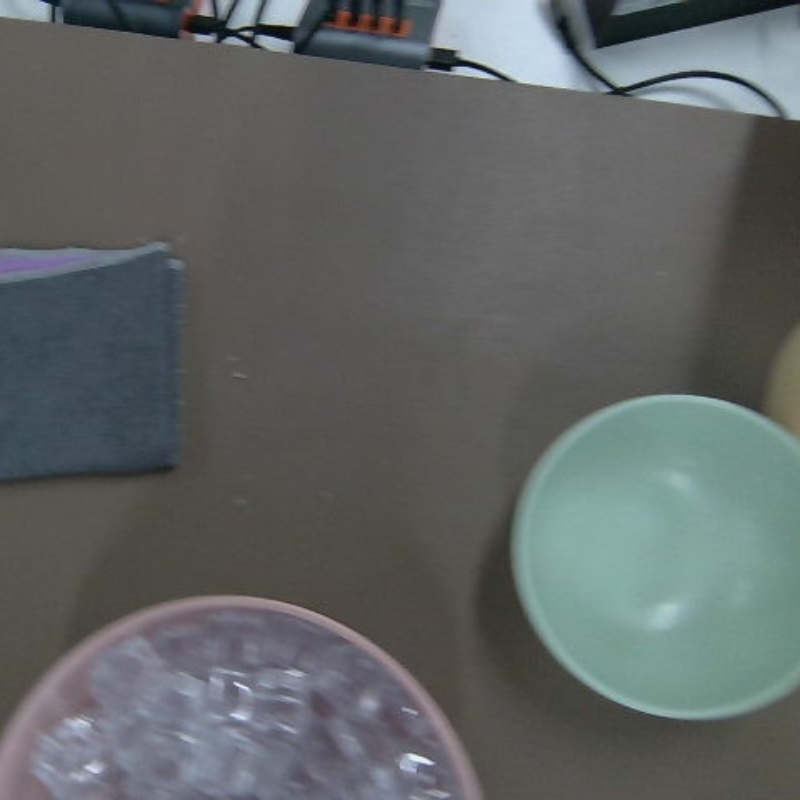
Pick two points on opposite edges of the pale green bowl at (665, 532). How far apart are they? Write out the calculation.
True size ≈ 13.2 cm
Edge pixels: (665, 395), (665, 715)
Apparent size = 715 − 395 = 320 px
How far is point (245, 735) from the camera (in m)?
0.333
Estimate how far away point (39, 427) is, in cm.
42.2
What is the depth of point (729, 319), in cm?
39.1
